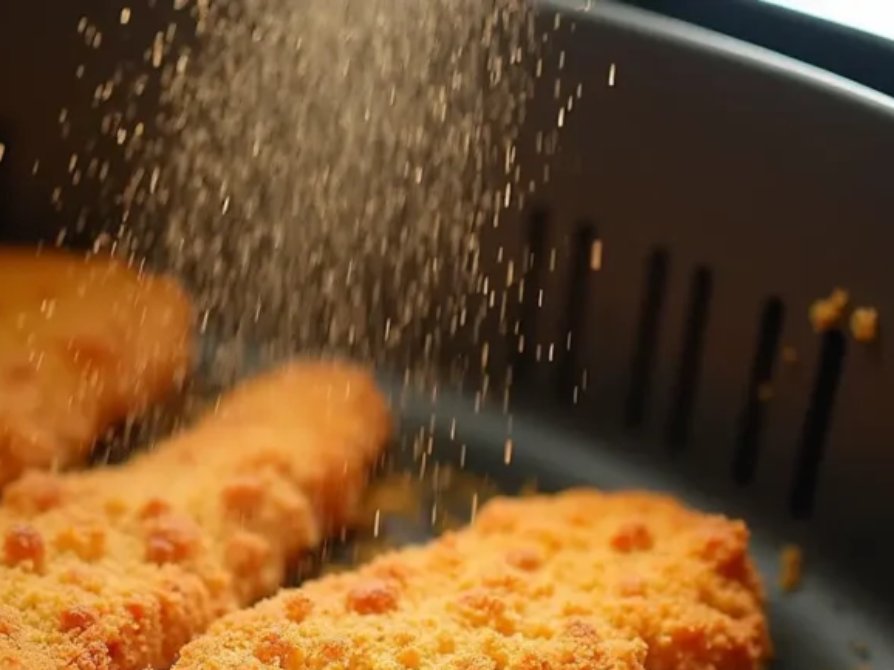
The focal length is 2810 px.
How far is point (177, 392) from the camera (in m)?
0.431
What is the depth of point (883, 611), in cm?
39.6
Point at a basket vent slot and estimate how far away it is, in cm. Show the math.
Location: (817, 423)
Opposite edges: (798, 517), (837, 330)
Size in the image = √((837 - 798)² + (517 - 330)²) = 191 px
Real size ≈ 2.8 cm
Distance = focal length × real size / size in the image = 2810 × 2.8 / 191 = 41.2 cm
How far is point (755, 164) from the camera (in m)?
0.405
